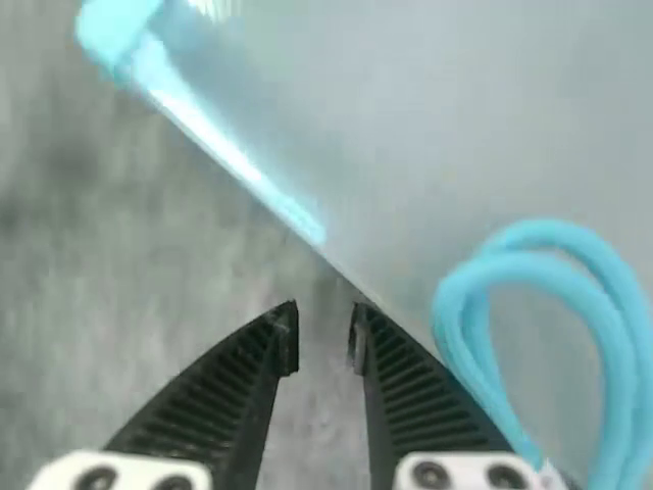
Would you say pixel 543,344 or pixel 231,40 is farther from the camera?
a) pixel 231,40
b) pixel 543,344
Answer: b
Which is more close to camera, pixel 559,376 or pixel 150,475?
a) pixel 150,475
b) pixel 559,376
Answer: a
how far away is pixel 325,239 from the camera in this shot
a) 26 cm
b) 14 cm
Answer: b
